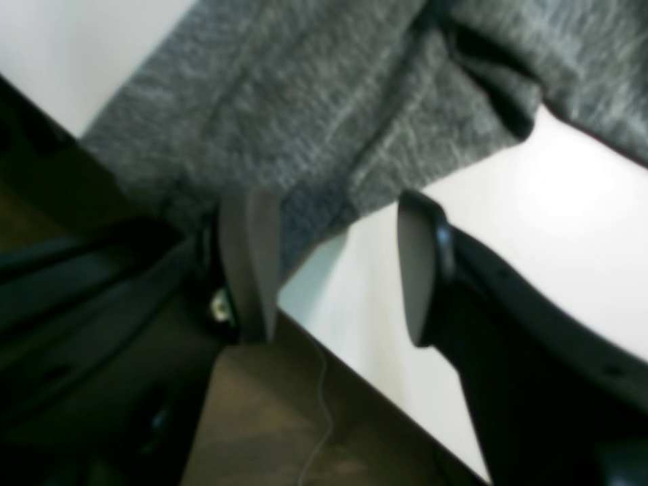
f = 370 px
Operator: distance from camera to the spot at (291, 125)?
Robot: The spot at (291, 125) sits about 0.128 meters away.
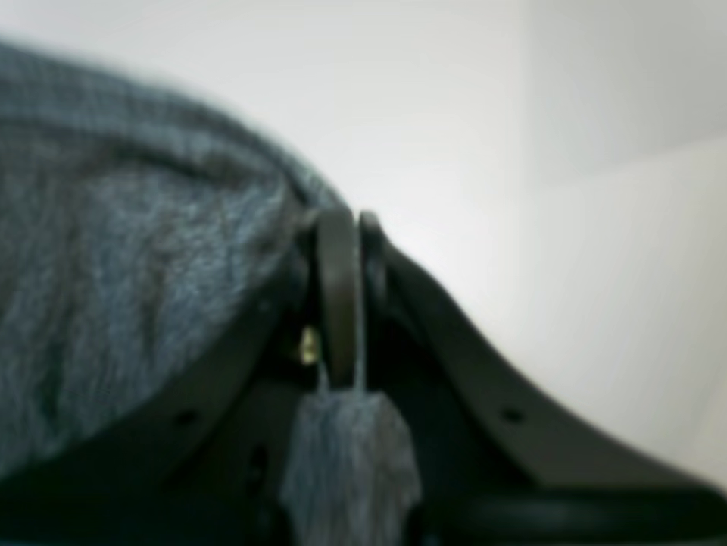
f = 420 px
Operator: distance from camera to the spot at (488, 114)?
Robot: The spot at (488, 114) sits about 0.193 meters away.
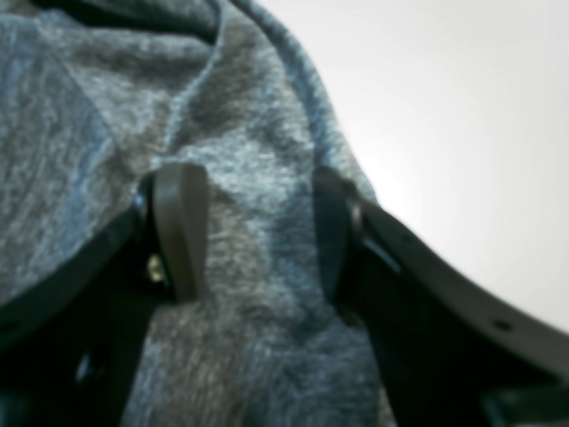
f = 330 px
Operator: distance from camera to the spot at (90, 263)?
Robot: The spot at (90, 263) sits about 0.069 meters away.
